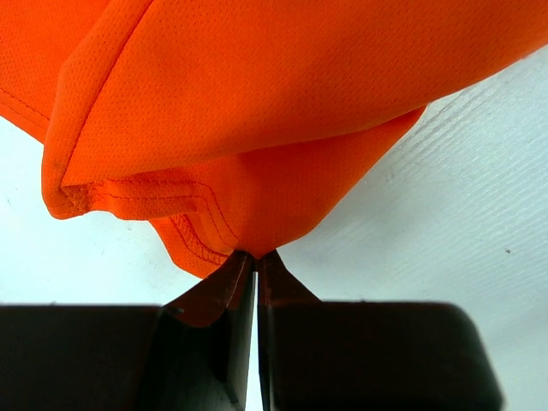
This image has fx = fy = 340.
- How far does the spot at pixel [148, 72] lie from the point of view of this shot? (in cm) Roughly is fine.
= 10
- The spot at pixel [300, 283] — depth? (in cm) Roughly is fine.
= 10
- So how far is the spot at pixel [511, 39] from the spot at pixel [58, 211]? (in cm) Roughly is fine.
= 15
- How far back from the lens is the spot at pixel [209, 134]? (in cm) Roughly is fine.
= 10
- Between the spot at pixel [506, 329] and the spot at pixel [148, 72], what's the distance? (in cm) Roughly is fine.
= 19
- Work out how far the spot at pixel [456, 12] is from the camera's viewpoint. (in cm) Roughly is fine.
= 8
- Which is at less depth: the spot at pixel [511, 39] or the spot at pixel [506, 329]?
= spot at pixel [511, 39]
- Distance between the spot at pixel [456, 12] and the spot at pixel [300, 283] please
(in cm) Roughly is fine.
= 8
